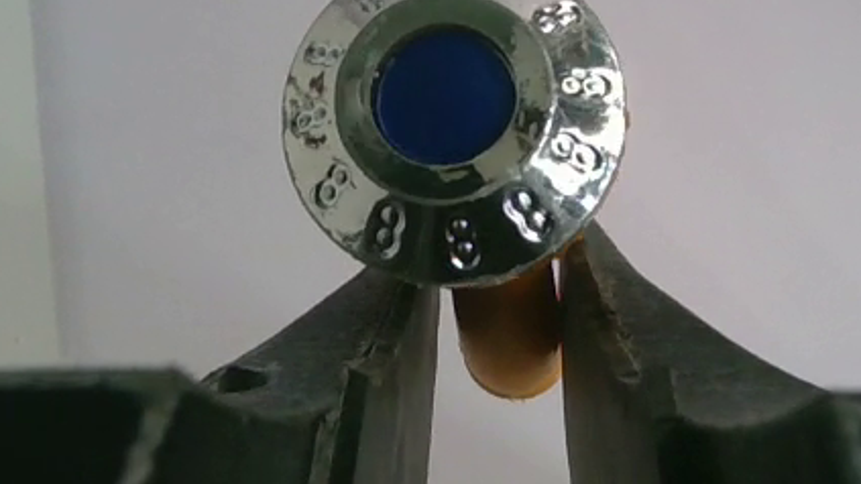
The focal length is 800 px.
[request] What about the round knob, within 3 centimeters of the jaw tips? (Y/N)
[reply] N
